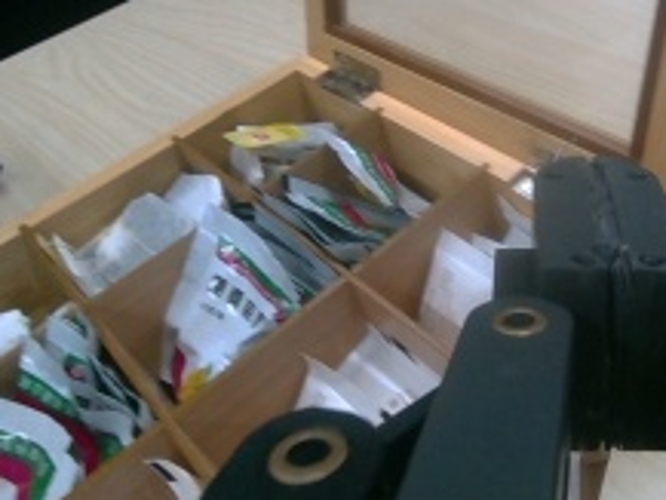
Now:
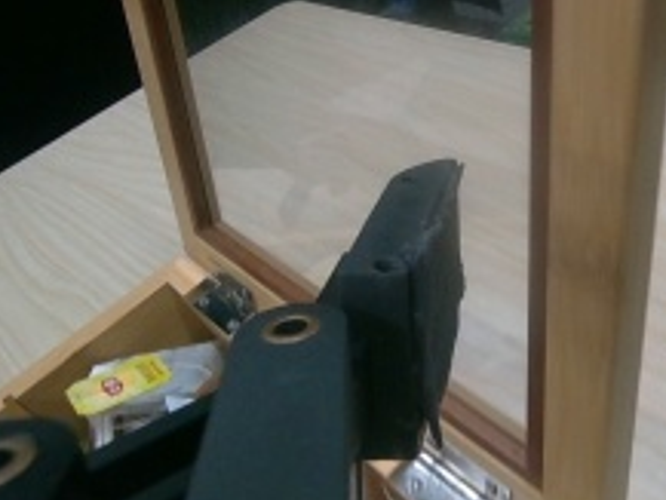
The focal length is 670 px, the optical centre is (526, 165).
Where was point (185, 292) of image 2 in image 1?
[314, 77]
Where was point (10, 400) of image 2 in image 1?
[178, 139]
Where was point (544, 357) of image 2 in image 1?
[661, 50]
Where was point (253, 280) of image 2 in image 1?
[379, 59]
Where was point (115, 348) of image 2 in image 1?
[253, 115]
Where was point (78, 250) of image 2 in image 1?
[168, 83]
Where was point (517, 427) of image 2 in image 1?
[620, 131]
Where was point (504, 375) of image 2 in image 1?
[617, 87]
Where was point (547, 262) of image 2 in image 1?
out of view
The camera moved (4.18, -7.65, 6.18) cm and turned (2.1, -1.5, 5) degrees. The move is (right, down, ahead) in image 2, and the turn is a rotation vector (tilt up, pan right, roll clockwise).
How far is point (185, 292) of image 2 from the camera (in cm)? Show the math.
Match in image 1: (314, 77)
Lens distortion: small
Without the rotation = (314, 77) rotated by (-2.1, 1.5, -5) degrees = (328, 120)
Shift in y = 120 - 292 = -172 px
Pixels from centre = 120 - 165 = -45 px
Depth = (focal length * move down - pixels from centre * move ahead) / shift = (670 * (-7.65) - (-45) * 6.18) / (-172) = (-5125.5 - (-278.1)) / (-172) = -4847.4 / (-172) = 28.2 cm
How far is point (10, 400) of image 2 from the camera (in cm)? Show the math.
Match in image 1: (178, 139)
Lens distortion: small
Without the rotation = (178, 139) rotated by (-2.1, 1.5, -5) degrees = (200, 193)
Shift in y = 193 - 400 = -207 px
Pixels from centre = 193 - 165 = 28 px
Depth = (focal length * move down - pixels from centre * move ahead) / shift = (670 * (-7.65) - 28 * 6.18) / (-207) = (-5125.5 - 173.04) / (-207) = -5298.54 / (-207) = 25.6 cm
